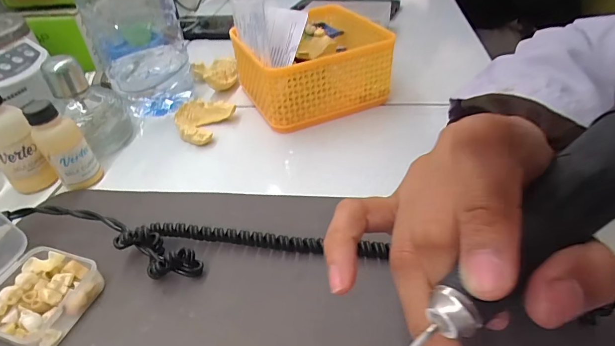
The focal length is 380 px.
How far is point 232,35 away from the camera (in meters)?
0.398

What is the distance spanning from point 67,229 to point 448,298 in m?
0.275

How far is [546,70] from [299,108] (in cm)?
19.0

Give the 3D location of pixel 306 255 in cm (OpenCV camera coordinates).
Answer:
(-0.1, 5.3, 24.0)

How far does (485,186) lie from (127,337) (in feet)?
0.642

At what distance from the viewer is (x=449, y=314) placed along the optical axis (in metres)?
0.105

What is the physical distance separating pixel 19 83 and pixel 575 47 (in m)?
0.459

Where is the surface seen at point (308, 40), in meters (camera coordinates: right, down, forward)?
(0.001, -0.134, 0.390)

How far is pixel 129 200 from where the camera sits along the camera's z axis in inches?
11.86

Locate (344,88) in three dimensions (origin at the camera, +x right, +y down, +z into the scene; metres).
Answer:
(0.034, -0.078, 0.352)

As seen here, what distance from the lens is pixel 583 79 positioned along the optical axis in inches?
10.58

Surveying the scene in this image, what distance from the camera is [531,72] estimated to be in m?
0.289

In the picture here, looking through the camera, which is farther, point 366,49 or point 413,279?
point 366,49

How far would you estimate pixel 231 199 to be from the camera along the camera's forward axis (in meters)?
0.292

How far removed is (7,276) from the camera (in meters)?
0.221

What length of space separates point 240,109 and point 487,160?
32.3cm

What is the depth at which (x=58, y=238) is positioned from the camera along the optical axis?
27.1 cm

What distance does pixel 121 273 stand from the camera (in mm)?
238

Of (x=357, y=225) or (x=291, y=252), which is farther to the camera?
(x=291, y=252)

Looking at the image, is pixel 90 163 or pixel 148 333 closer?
pixel 148 333

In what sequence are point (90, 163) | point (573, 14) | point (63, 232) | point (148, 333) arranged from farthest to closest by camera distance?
point (573, 14) → point (90, 163) → point (63, 232) → point (148, 333)

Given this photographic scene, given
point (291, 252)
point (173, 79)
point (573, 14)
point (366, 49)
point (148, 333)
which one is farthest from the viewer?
point (573, 14)

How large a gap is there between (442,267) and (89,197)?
28.6 centimetres
